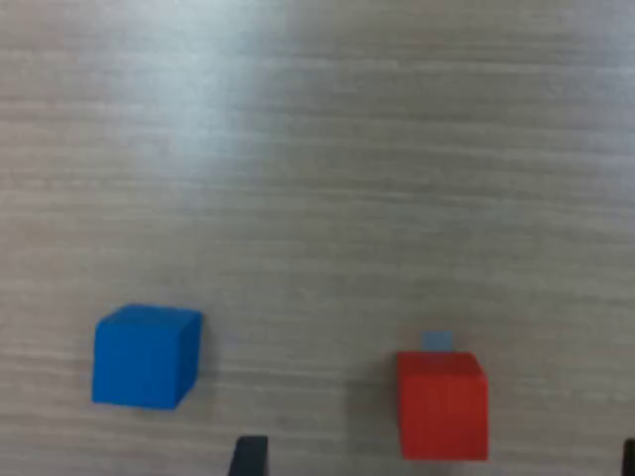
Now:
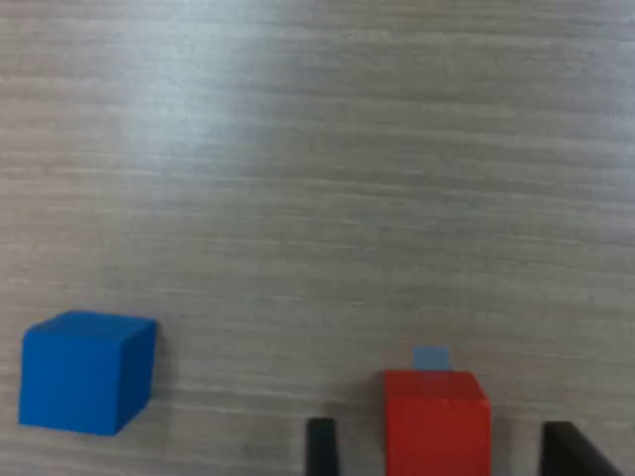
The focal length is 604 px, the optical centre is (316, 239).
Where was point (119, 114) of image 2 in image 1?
[165, 135]
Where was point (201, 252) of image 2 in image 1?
[238, 253]
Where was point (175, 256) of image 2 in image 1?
[215, 256]
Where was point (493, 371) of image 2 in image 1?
[490, 351]
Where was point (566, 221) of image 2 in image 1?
[552, 223]
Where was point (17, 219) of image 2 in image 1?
[79, 227]
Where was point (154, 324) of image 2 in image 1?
[200, 315]
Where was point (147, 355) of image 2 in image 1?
[194, 341]
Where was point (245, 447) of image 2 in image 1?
[278, 418]
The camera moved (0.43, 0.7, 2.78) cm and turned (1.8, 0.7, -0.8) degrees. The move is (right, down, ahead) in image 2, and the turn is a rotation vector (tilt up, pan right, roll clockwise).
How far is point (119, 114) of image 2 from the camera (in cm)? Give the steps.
Match in image 1: (165, 135)
Lens distortion: small
With the camera's turn undone = (165, 135) rotated by (-1.8, -0.7, 0.8) degrees = (159, 152)
Shift in x = 159 - 119 = 40 px
Pixels from centre = 159 - 316 = -157 px
Depth = (focal length * move right - pixels from centre * move ahead) / shift = (604 * 0.43 - (-157) * 2.78) / 40 = (259.72 - (-436.46)) / 40 = 696.18 / 40 = 17.4 cm
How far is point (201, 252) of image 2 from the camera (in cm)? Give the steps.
Match in image 1: (238, 253)
Lens distortion: small
With the camera's turn undone = (238, 253) rotated by (-1.8, -0.7, 0.8) degrees = (230, 271)
Shift in x = 230 - 201 = 29 px
Pixels from centre = 230 - 316 = -86 px
Depth = (focal length * move right - pixels from centre * move ahead) / shift = (604 * 0.43 - (-86) * 2.78) / 29 = (259.72 - (-239.08)) / 29 = 498.8 / 29 = 17.2 cm
